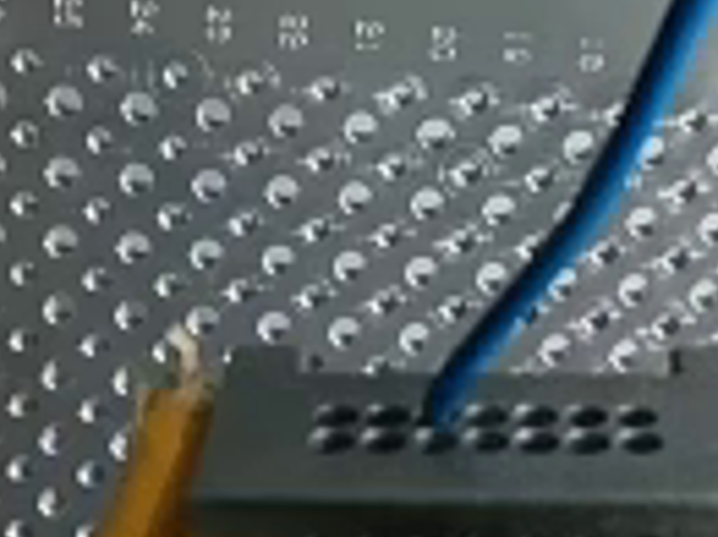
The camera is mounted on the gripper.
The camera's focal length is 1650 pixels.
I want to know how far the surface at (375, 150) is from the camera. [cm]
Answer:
44.8
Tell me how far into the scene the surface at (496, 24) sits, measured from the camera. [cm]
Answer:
43.4
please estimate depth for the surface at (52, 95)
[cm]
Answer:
44.7
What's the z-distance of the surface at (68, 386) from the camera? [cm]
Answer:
47.5
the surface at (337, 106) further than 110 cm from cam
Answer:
no
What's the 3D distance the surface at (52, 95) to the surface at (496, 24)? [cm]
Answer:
12.0
